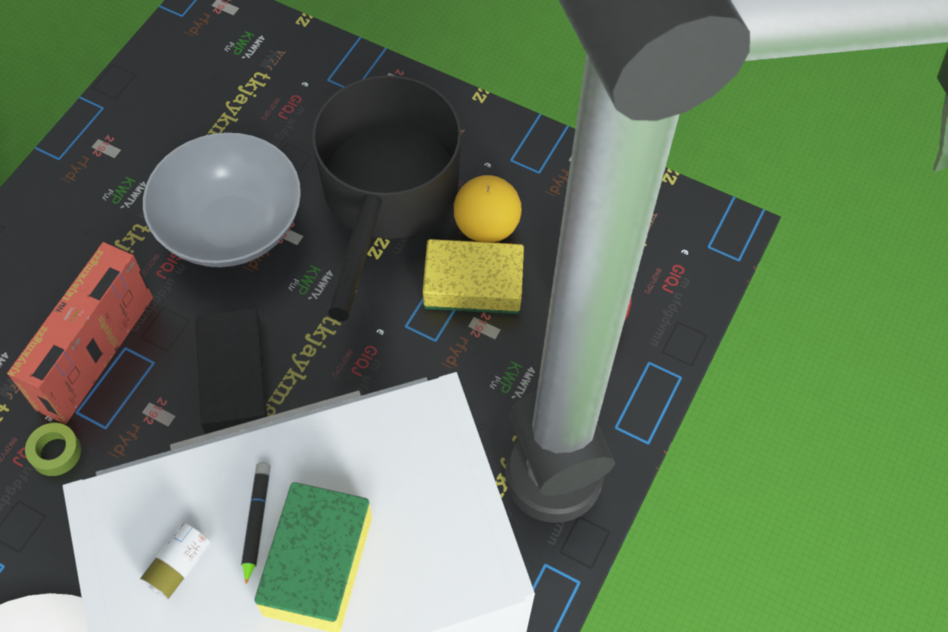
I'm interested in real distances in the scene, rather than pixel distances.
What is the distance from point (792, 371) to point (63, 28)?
1.827 m

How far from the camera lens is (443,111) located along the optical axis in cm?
140.4

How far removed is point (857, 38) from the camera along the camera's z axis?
0.673 m

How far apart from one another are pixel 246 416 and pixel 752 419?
52.45 inches

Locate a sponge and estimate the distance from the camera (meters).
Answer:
[314,557], 0.851 meters

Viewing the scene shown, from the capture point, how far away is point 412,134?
147.3cm

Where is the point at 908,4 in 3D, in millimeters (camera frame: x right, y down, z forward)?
(246, -176, 672)

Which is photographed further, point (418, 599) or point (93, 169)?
point (93, 169)

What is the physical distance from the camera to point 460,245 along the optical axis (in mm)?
1357

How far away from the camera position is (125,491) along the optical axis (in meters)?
0.914

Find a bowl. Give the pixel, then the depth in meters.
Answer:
(221, 199), 1.423 meters

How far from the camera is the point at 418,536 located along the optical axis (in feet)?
2.955

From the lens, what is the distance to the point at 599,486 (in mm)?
1227

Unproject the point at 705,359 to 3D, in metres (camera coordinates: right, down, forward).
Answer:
(0.260, 0.049, 1.335)

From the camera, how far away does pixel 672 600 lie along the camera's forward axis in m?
2.162

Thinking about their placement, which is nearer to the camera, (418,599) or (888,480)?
(418,599)

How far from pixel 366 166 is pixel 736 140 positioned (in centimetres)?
142.0

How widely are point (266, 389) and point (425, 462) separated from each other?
42.6 cm
